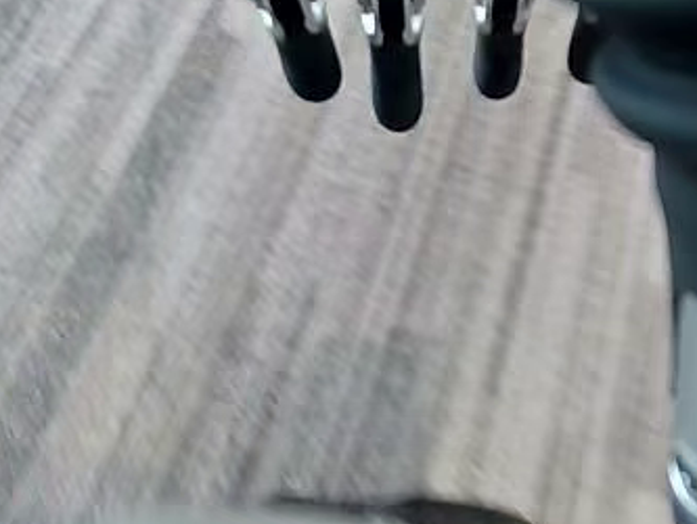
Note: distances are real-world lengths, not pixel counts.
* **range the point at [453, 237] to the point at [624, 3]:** 40.0 centimeters.
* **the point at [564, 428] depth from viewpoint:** 40.4 centimeters.
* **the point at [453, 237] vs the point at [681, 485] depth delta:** 36.8 centimeters.
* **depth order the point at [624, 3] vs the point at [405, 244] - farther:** The point at [405, 244].
